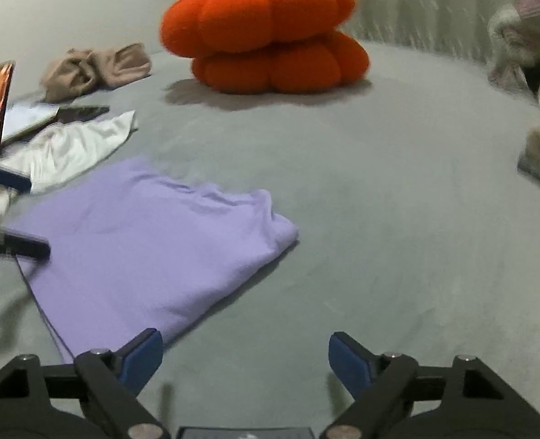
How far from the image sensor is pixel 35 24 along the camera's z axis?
3.930 ft

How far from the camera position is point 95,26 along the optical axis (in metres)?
1.495

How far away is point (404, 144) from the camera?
377mm

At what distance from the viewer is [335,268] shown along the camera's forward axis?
21.6 cm

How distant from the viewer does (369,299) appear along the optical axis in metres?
0.193

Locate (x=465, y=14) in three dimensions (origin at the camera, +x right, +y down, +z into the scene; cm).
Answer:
(124.2, -132.1, 158.8)

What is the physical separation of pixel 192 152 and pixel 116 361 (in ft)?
1.024

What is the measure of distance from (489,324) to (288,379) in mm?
128

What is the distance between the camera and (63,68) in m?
0.670

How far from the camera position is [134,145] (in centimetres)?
40.7

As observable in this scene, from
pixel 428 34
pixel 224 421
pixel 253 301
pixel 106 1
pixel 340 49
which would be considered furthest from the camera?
pixel 428 34

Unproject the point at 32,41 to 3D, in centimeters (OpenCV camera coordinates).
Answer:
(-115.8, -94.2, 122.4)

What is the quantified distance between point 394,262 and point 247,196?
125 millimetres

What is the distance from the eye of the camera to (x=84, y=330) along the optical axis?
16.7cm

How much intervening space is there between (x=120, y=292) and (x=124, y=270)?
19 millimetres

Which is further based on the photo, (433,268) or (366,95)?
(366,95)

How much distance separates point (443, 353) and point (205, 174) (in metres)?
0.259

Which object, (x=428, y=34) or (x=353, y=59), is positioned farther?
(x=428, y=34)

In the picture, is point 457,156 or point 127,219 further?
point 457,156

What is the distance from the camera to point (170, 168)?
34.3 centimetres

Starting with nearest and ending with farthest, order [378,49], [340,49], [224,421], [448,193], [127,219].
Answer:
1. [224,421]
2. [127,219]
3. [448,193]
4. [340,49]
5. [378,49]

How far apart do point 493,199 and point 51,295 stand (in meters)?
0.384

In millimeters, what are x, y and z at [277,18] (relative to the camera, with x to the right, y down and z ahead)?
(15, -305, 451)
